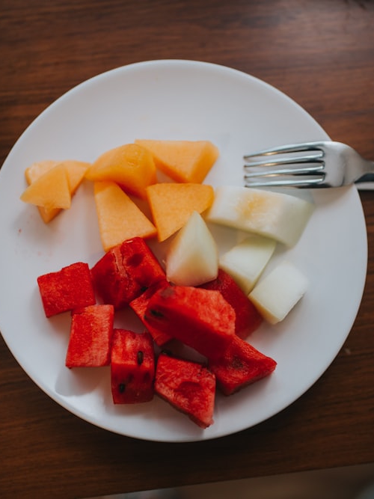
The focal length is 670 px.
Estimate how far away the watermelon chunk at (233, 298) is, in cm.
38.5
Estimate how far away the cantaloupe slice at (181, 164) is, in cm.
39.7
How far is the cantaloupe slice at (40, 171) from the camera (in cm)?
40.1
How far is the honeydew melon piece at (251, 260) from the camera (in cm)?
38.9
